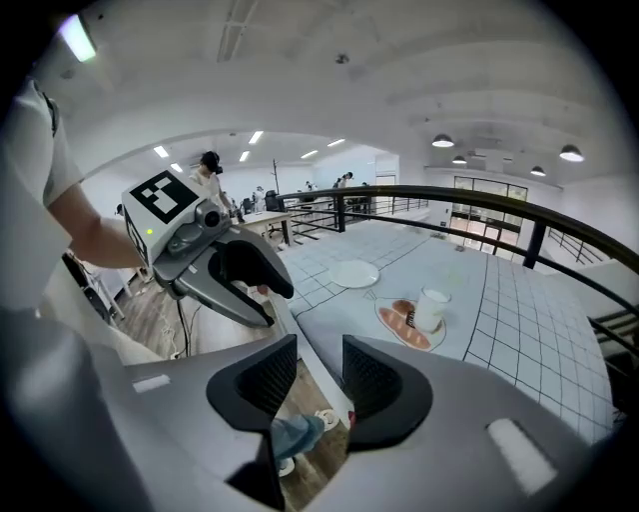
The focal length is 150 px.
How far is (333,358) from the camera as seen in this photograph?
0.222 m

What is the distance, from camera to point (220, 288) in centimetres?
12.2

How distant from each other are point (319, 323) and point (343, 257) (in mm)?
309

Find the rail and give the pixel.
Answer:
(299,344)

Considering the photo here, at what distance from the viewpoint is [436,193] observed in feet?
2.079

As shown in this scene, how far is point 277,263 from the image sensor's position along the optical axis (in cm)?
17.0

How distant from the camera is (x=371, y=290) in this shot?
0.371 metres

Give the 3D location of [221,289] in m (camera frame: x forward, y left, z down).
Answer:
(0.122, 0.090, 0.027)

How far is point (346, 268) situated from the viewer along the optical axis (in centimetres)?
47.2

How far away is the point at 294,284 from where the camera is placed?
1.402ft

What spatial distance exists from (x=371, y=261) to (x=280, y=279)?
0.415 meters

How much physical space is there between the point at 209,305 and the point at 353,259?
1.564 feet

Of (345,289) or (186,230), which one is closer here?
(186,230)

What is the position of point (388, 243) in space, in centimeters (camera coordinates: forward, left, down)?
(65.0, -31.6, -7.2)

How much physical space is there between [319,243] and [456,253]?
0.614m

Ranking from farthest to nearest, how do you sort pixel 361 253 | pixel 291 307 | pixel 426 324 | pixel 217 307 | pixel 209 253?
pixel 361 253
pixel 291 307
pixel 426 324
pixel 209 253
pixel 217 307

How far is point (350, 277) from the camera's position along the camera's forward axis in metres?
0.428

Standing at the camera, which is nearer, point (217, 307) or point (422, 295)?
point (217, 307)
